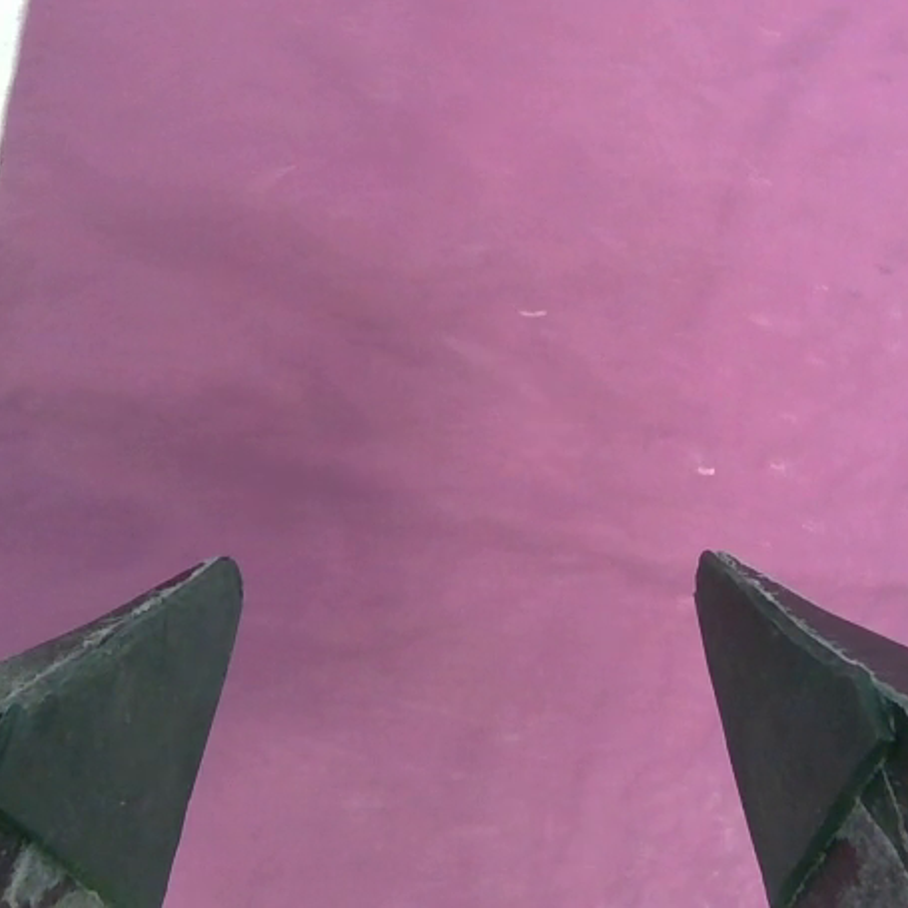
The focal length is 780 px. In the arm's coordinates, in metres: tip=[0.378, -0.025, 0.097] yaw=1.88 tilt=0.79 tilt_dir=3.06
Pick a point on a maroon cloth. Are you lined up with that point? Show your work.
Maroon cloth: pixel (448, 288)
Spot straight below the gripper: (377, 488)
Error right in the picture ≈ 0.021 m
Error up in the picture ≈ 0.056 m
Picture right, in the arm's axes = (cos(yaw), sin(yaw)) = (cos(1.88), sin(1.88)) = (-0.304, 0.953)
Picture up, in the arm's axes = (-sin(yaw), cos(yaw)) = (-0.953, -0.304)
Move = error right × picture right + error up × picture up = 0.021 × (-0.304, 0.953) + 0.056 × (-0.953, -0.304) = (-0.060, 0.003) m
Goal = tip + move = (0.378, -0.025) + (-0.060, 0.003) = (0.318, -0.022) m
Distance to move = √((-0.060)² + 0.003²) = 0.060 m
Lined up (within 0.02 m)? 0.060 ≥ 0.02, so no
